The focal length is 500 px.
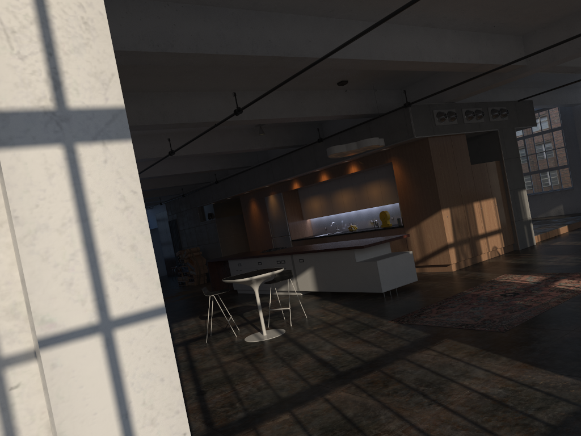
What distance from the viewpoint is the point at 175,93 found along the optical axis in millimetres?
7965

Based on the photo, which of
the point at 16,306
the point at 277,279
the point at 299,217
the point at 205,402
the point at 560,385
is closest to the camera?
the point at 16,306

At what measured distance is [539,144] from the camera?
17674mm

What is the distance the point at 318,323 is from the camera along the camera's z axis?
301 inches

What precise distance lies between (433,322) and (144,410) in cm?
519

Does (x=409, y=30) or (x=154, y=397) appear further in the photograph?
(x=409, y=30)

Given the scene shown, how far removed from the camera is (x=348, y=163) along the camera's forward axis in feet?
39.1

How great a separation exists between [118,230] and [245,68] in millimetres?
6256

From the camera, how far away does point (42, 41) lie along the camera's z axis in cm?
162

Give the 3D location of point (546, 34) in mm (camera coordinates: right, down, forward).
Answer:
(3864, -3202, 8295)

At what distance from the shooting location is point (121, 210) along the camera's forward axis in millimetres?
1711

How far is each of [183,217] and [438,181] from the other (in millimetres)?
11970

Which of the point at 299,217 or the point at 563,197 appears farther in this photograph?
the point at 563,197

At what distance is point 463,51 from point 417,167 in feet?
9.70

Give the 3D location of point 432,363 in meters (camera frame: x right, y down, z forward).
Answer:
(1.17, 1.31, 4.88)

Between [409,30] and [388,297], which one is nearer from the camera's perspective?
[409,30]

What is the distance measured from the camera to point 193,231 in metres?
18.8

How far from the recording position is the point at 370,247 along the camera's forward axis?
364 inches

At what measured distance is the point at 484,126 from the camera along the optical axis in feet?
35.5

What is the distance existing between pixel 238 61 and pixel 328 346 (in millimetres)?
3533

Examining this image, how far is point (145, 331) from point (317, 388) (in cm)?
335

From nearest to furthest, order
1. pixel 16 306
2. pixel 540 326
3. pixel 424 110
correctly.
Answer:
pixel 16 306
pixel 540 326
pixel 424 110

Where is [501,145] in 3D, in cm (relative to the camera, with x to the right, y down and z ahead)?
(419, -186, 1113)
